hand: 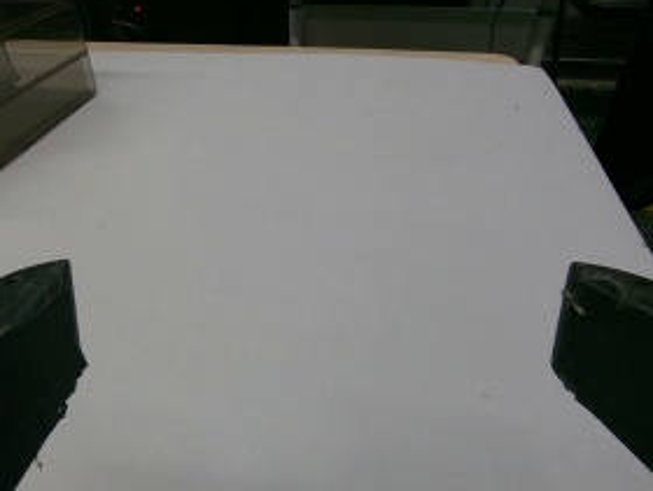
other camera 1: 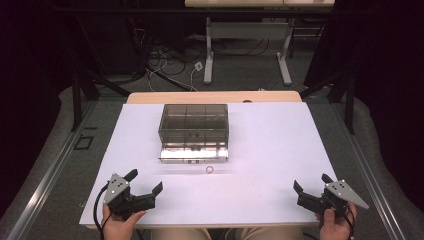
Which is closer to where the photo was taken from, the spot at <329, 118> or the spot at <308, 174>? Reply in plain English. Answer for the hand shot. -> The spot at <308, 174>, it seems.
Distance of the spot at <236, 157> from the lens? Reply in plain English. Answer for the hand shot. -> About 31.4cm.
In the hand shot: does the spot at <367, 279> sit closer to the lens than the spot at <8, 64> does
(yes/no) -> yes
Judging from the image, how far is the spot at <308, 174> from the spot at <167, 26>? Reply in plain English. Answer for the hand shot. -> Approximately 169.0cm.
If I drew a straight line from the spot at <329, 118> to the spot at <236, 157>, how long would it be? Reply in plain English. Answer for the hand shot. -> 8.2cm or so.
